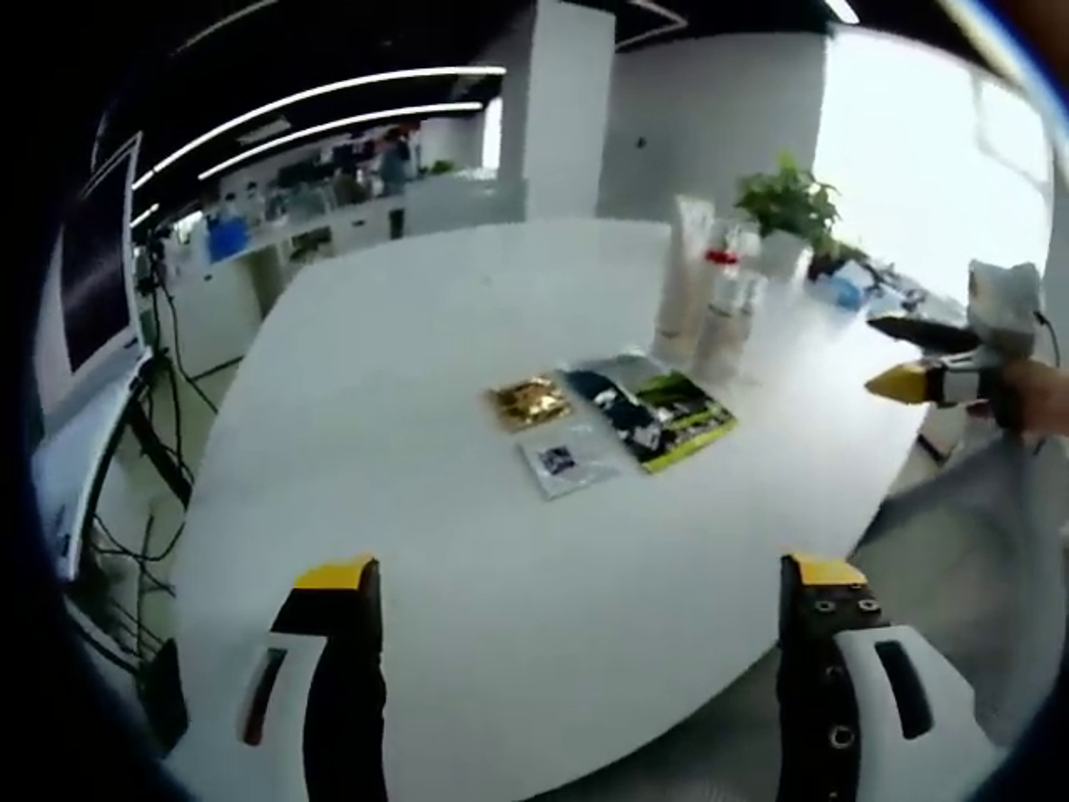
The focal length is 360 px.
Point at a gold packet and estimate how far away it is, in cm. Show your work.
Position in the image: (531, 401)
Opposite edges: (498, 412), (561, 392)
Size in pixels = sqrt((561 - 498)^2 + (412 - 392)^2) = 66 px
True size ≈ 6.4 cm
Distance = focal length * true size / size in pixels = 360 * 6.4 / 66 = 34.9 cm
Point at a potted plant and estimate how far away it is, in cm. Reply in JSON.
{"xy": [789, 204], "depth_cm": 73.6}
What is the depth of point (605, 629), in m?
0.175
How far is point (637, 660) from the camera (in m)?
0.159
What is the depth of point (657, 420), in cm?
31.1
